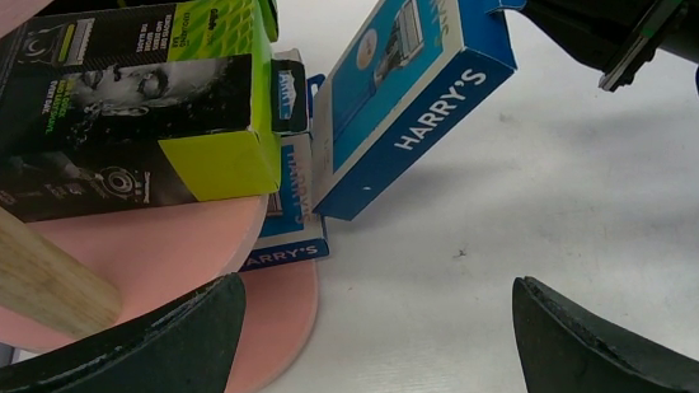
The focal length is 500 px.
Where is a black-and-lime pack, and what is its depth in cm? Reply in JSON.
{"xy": [135, 107], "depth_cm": 23.4}
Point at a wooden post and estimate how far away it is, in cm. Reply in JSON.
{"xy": [41, 284], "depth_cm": 19.4}
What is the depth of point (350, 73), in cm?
36.2
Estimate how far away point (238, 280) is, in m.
0.144
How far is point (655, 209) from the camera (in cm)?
48.5
